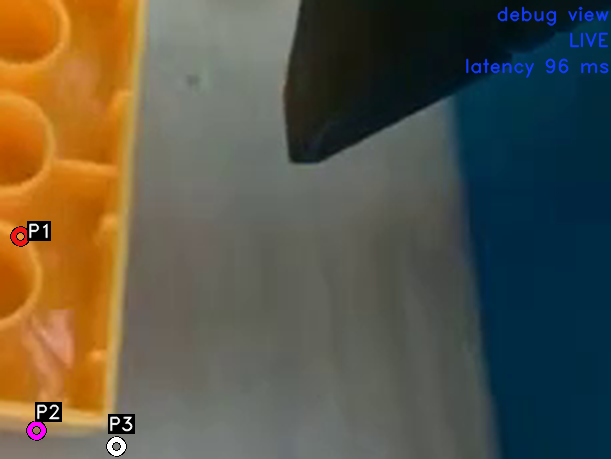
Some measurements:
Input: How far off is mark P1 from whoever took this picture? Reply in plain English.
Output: The camera is separated from mark P1 by 9.3 cm.
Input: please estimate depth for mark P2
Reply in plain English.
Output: The range from the camera to mark P2 is 10.8 cm.
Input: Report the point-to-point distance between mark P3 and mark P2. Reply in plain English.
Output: The distance of mark P3 from mark P2 is about 1.1 cm.
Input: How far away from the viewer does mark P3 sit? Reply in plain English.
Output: The camera sees mark P3 at a depth of 11.1 cm.
